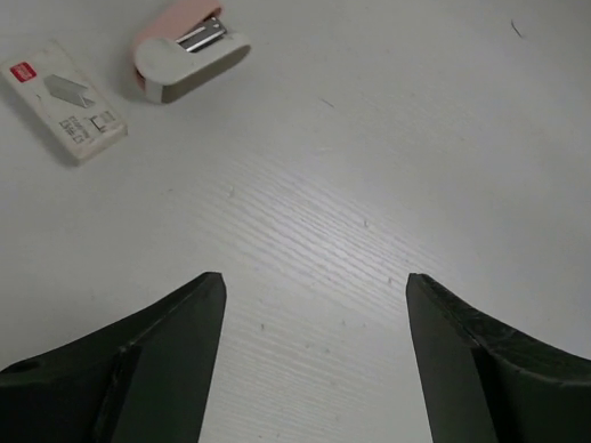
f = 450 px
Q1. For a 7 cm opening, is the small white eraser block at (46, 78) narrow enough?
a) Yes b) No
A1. a

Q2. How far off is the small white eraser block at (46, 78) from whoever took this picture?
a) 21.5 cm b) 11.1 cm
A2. a

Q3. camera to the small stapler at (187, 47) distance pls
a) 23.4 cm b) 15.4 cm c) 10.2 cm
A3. a

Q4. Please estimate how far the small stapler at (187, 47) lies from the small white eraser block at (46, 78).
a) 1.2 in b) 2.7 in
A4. b

